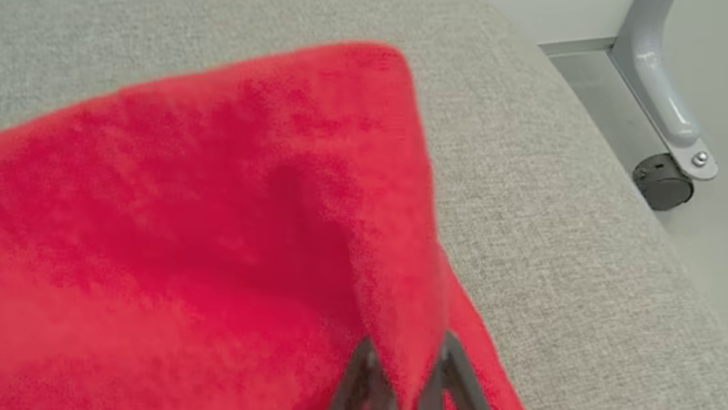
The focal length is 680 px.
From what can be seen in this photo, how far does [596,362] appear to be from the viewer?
0.209 m

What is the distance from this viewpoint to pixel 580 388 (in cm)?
20.2

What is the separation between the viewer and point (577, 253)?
0.788 ft

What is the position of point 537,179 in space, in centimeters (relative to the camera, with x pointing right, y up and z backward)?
(6.7, 0.9, -26.2)

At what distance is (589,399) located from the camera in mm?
199

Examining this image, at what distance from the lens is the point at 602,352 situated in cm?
21.2

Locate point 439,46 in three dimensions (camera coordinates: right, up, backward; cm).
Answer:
(3.4, 6.8, -30.4)

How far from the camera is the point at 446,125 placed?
0.265m

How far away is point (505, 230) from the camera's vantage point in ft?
0.794

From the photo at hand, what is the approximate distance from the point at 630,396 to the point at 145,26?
229mm

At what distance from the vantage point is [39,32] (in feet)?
0.895

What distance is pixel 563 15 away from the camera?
2.390ft

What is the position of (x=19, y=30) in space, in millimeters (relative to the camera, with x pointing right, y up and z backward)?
(-131, 66, -271)

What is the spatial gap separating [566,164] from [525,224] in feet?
0.142
